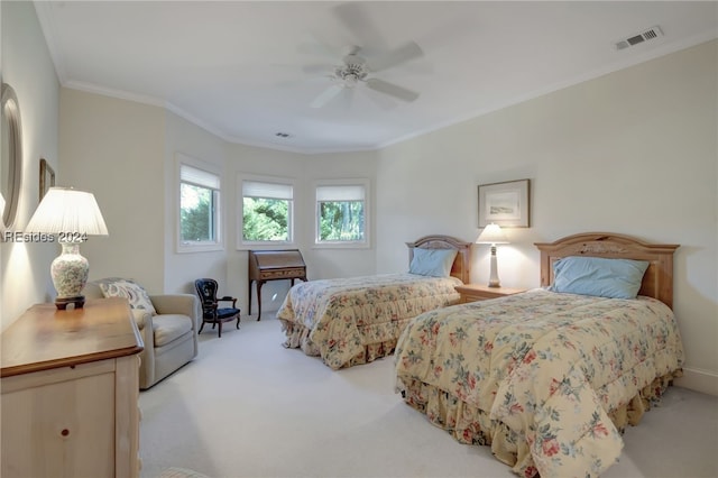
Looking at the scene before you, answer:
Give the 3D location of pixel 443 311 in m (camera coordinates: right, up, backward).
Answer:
(0.63, -0.54, -2.55)

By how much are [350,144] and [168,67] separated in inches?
122

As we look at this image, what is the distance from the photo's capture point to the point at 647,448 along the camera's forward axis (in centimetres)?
206

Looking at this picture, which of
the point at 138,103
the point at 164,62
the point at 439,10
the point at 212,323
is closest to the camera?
the point at 439,10

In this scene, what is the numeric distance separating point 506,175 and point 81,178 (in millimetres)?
4775

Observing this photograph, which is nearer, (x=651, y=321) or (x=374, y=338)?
(x=651, y=321)

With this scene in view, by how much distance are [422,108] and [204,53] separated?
2519 mm

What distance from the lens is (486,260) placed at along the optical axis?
4.41 meters

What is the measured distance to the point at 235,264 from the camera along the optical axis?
551cm

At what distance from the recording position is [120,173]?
3.83 metres

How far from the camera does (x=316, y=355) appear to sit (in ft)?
12.2

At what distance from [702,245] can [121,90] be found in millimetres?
5712

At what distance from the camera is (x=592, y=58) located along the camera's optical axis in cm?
312

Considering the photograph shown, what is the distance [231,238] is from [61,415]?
4501 millimetres

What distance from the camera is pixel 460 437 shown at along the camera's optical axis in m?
2.15

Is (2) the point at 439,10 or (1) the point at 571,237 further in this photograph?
(1) the point at 571,237

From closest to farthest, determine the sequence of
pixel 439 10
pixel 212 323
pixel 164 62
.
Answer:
pixel 439 10 → pixel 164 62 → pixel 212 323

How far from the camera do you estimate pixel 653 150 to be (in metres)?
3.06

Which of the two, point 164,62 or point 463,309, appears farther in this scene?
point 164,62

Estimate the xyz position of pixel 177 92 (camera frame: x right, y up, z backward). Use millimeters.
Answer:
(-2016, 1629, -3814)

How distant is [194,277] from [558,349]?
4373 mm

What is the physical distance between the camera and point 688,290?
9.39 ft

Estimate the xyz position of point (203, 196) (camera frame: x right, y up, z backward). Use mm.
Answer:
(-2281, 617, -5031)
